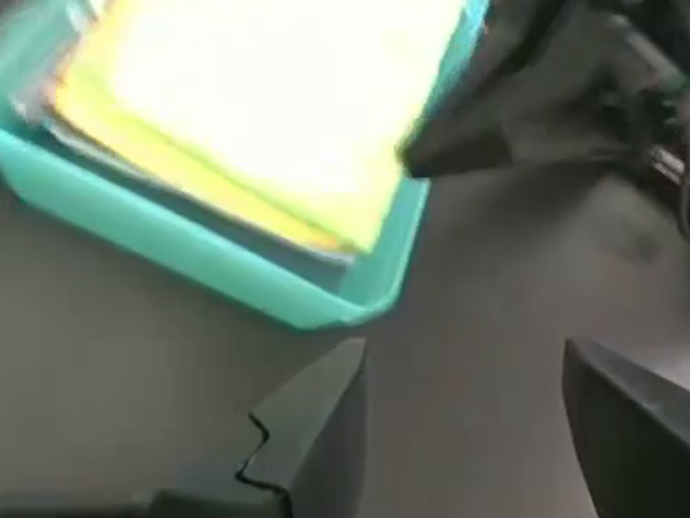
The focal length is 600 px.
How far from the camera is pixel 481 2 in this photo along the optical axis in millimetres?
391

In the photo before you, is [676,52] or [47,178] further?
[47,178]

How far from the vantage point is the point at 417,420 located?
326 millimetres

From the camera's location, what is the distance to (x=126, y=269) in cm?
29.7

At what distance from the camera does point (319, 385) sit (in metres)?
0.085

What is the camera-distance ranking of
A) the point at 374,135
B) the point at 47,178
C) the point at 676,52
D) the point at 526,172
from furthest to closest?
1. the point at 526,172
2. the point at 374,135
3. the point at 47,178
4. the point at 676,52

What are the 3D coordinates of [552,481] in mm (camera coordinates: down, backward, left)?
(134, -345, -124)

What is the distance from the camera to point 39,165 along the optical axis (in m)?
0.242

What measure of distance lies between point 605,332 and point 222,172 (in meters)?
0.294

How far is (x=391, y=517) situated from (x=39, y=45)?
0.867ft

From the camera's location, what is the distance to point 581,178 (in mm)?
466

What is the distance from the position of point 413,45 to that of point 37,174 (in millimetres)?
215

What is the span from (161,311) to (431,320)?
152mm

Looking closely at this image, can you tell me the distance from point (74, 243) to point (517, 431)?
0.260 m

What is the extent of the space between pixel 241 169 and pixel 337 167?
4.9cm

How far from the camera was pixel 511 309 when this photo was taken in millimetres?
385

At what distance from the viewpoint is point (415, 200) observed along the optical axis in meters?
0.304

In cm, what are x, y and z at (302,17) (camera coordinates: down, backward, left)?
(-13.2, -33.2, 2.2)

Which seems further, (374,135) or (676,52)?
(374,135)

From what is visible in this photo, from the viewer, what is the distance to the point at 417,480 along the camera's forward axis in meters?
0.313

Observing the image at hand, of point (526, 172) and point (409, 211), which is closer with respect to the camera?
point (409, 211)

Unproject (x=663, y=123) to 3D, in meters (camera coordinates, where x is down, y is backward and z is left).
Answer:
(-0.040, -0.166, -0.094)

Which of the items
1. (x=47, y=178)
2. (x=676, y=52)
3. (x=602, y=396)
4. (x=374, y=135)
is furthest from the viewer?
(x=374, y=135)
